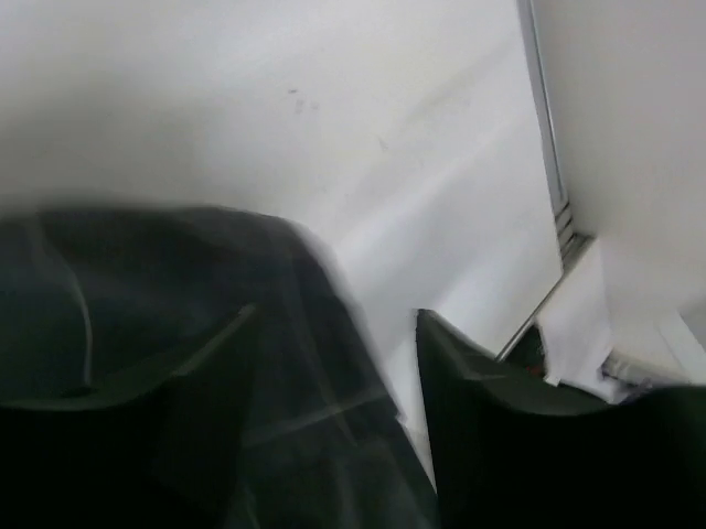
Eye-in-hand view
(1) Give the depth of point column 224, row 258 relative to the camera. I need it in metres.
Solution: 0.292 m
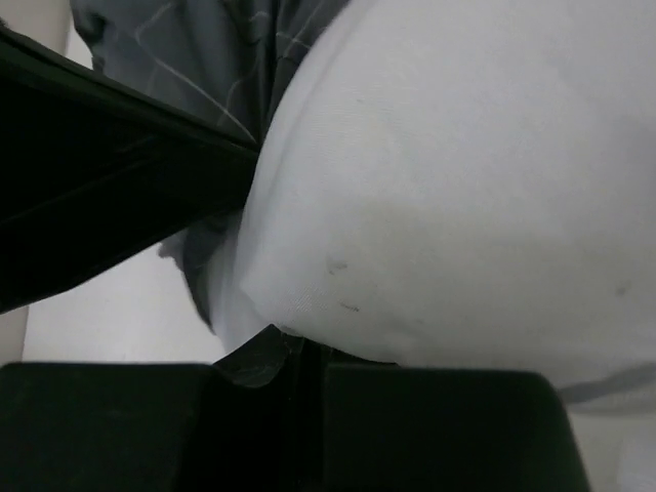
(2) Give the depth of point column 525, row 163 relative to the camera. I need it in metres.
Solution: 0.092 m
